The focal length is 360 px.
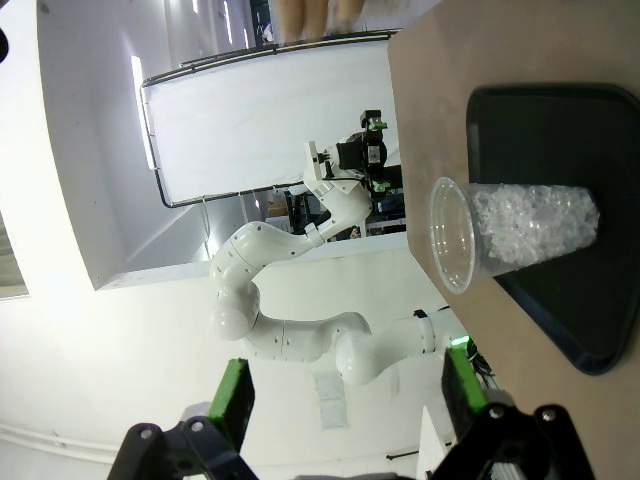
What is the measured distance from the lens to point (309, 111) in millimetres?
2219

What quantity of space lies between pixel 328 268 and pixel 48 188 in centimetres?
179.0

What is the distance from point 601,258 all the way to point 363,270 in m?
1.639

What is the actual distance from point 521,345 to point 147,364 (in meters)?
2.311

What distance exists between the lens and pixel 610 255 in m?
0.242

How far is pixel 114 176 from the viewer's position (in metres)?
2.385

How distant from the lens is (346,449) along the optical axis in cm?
256.3

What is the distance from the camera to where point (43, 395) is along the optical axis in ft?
7.183

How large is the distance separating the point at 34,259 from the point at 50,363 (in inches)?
33.83

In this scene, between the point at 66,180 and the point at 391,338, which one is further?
the point at 66,180

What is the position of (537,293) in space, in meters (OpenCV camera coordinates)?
(0.264, 0.052, 0.377)

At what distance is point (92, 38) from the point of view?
1965 millimetres

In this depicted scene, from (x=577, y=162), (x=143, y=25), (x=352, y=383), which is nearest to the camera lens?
(x=577, y=162)

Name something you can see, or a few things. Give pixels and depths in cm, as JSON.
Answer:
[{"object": "cup", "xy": [515, 231], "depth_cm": 24.3}, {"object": "tray", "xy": [561, 131], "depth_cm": 28.2}]

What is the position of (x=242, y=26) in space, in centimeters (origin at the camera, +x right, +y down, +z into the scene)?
(-160.2, -460.2, 618.3)

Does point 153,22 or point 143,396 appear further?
point 153,22

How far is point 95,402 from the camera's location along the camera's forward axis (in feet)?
7.261

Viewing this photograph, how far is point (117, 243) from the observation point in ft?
7.835
